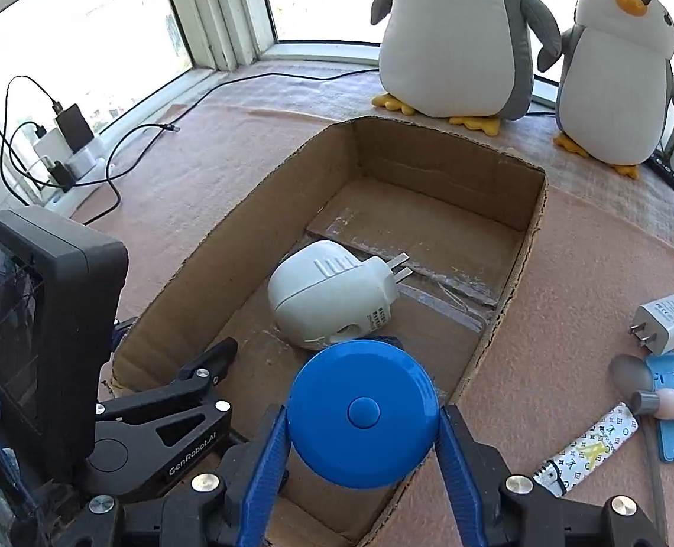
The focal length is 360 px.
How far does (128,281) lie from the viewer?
300 mm

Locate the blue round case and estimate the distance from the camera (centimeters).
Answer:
(364, 413), 10.4 centimeters

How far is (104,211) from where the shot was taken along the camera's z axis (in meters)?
0.38

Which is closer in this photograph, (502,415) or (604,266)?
(502,415)

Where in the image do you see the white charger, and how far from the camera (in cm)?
(664,323), 16.7 cm

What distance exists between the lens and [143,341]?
19.4 centimetres

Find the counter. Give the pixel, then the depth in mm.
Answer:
(567, 276), 233 mm

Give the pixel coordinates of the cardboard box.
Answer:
(508,285)

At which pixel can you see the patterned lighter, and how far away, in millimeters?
(587,450), 151 millimeters

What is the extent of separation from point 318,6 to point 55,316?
0.62 metres

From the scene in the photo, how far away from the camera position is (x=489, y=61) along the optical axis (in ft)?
0.99

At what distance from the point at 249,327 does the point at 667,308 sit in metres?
0.30

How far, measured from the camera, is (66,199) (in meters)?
0.39

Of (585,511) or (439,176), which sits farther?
(439,176)

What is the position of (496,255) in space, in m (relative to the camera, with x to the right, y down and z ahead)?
(0.114, -0.015, 0.244)

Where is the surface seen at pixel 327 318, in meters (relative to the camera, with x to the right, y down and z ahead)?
(-0.005, 0.023, 0.187)

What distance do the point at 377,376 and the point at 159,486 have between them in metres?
0.10

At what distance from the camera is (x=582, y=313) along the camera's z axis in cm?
21.2

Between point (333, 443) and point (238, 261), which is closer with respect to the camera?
point (333, 443)

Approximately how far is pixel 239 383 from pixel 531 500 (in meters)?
0.19

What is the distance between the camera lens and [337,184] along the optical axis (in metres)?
0.30

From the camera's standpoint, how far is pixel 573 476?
14.5 cm
